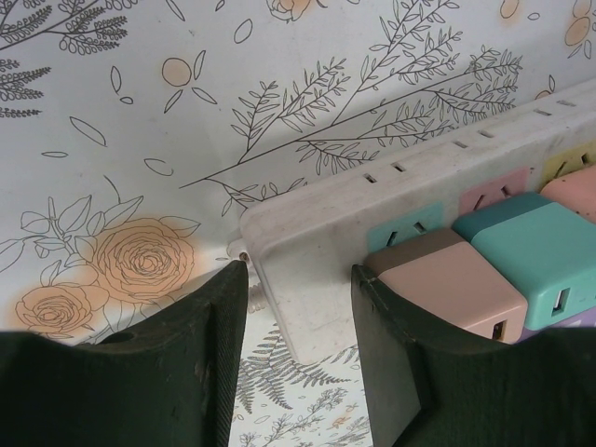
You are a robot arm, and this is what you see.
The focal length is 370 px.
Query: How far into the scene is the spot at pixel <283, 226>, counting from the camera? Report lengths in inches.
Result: 5.3 inches.
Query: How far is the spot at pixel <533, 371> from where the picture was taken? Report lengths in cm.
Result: 3.6 centimetres.
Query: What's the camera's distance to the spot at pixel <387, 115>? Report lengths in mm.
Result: 153 millimetres.
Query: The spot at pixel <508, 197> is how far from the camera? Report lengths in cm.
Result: 15.5 centimetres.
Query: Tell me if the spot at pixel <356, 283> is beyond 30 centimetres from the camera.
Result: No.
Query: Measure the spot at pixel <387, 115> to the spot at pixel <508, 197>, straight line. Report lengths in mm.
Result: 63 millimetres.
